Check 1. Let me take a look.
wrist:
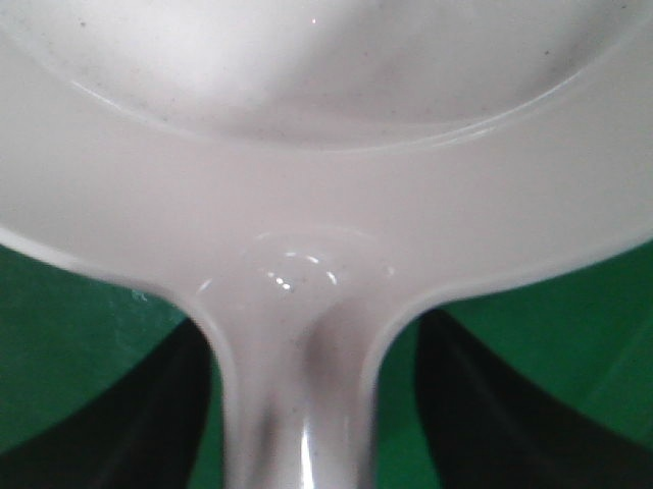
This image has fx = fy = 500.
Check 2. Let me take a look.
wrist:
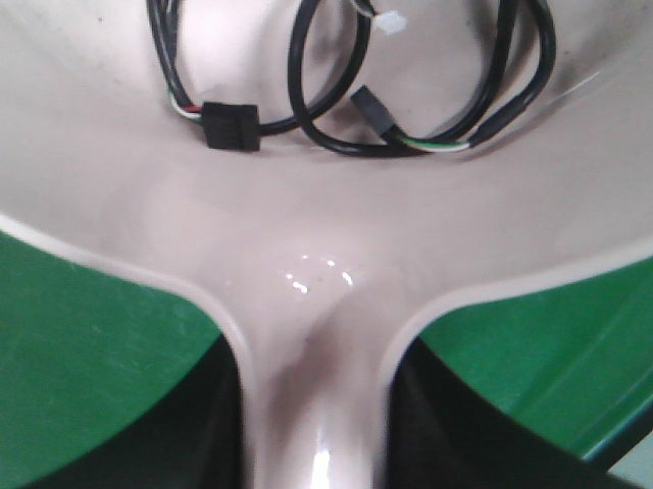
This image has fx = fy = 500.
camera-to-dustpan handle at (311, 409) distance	9.6cm.
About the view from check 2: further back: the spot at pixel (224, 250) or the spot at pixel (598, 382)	The spot at pixel (598, 382).
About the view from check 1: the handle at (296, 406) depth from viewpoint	9.5cm.
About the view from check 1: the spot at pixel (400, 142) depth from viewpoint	13.3cm.
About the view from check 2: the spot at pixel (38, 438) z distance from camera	22.0cm.
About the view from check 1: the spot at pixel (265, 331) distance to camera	9.9cm.
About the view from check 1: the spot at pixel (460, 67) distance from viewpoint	12.3cm.
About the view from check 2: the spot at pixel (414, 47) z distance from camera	14.1cm.
